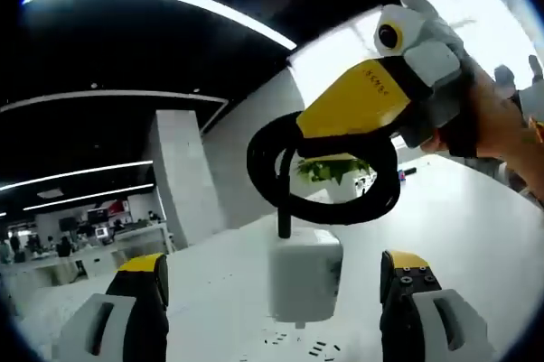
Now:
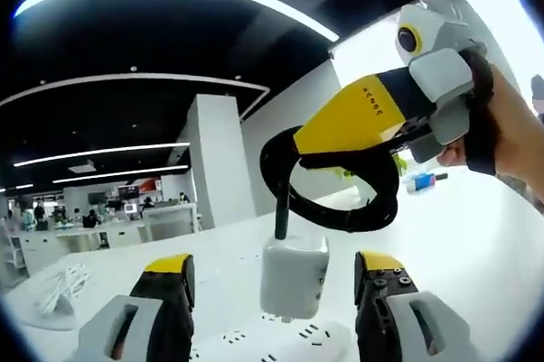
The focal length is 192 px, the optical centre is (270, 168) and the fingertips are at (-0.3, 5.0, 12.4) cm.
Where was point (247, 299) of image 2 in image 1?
[244, 318]
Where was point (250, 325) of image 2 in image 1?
[255, 350]
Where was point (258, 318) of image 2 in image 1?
[261, 342]
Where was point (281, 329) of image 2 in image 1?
[289, 351]
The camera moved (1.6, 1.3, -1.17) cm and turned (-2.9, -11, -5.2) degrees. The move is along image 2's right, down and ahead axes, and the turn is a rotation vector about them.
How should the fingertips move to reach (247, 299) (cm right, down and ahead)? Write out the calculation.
Match in image 1: (244, 318)
Lens distortion: too large to triangulate
Depth by eye ≈ 22.8 cm
Right of the camera ≈ -3.3 cm
Down from the camera ≈ 18.7 cm
From the fingertips = (right, down, depth) - fingertips = (-3.3, 18.7, 22.8) - (-0.3, 5.0, 12.4) = (-3.0, 13.7, 10.4) cm
Between the fingers? no
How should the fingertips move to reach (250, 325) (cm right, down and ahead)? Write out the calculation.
Match in image 1: (255, 350)
Lens distortion: too large to triangulate
Depth by eye ≈ 16.3 cm
Right of the camera ≈ -2.2 cm
Down from the camera ≈ 17.7 cm
From the fingertips = (right, down, depth) - fingertips = (-2.2, 17.7, 16.3) - (-0.3, 5.0, 12.4) = (-1.9, 12.7, 3.9) cm
Between the fingers? no
